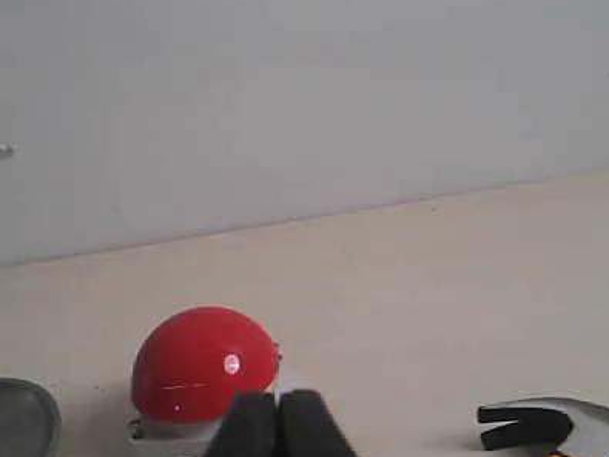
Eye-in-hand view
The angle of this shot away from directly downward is 65 deg.
